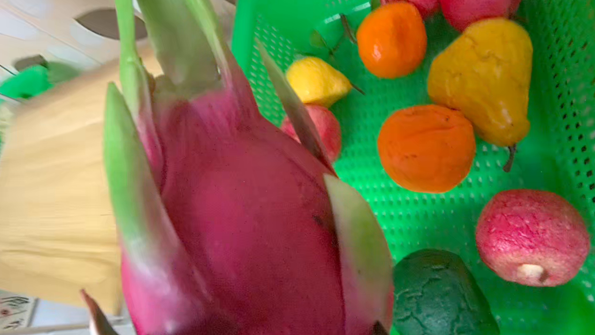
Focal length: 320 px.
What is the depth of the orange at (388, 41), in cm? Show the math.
Real size: about 5.7 cm
Edge pixels: (358, 48), (425, 33)
Apparent size = sqrt((425 - 358)^2 + (48 - 33)^2) = 69 px
Distance = focal length * real size / apparent size = 320 * 5.7 / 69 = 26.4 cm
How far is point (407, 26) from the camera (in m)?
0.270
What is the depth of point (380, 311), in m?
0.084
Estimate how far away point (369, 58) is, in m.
0.283
